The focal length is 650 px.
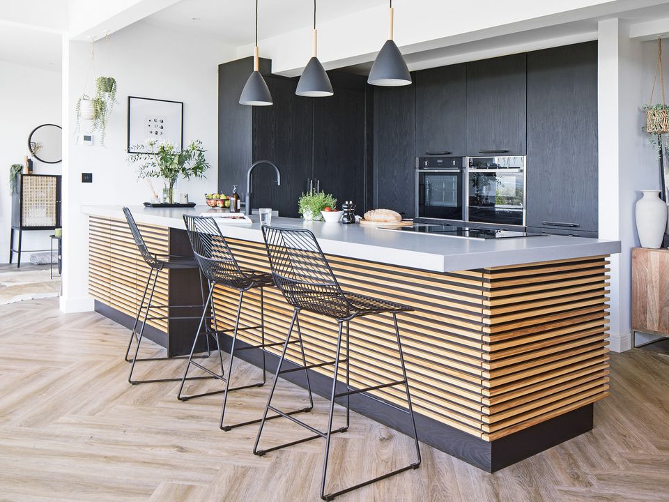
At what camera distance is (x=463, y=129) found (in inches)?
232

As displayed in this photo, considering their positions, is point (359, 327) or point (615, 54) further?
point (615, 54)

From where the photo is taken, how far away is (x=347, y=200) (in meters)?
6.71

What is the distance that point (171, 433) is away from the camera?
9.71 feet

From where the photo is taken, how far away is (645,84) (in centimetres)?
465

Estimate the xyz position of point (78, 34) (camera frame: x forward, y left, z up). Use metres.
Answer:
(5.43, 2.14, 1.80)

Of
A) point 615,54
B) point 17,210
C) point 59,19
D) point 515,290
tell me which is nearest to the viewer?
point 515,290

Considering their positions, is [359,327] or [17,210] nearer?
[359,327]

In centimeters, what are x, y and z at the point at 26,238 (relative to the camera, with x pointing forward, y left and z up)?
(898, 425, 17)

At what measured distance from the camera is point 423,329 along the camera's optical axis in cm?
275

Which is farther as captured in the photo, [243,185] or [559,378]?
[243,185]

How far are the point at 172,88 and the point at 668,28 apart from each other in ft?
13.7

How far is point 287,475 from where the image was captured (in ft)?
8.34

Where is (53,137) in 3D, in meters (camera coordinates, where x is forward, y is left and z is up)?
(9.04, 3.91, 1.57)

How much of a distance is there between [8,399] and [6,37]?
5174mm

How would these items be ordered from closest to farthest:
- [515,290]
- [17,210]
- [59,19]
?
[515,290] → [59,19] → [17,210]

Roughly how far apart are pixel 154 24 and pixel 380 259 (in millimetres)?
4320

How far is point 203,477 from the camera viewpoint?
2509 mm

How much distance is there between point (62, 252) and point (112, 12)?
2277mm

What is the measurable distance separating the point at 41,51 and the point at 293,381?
611 centimetres

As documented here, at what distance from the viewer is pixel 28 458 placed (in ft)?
8.75

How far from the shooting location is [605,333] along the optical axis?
2926 mm

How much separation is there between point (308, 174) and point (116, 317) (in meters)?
2.31
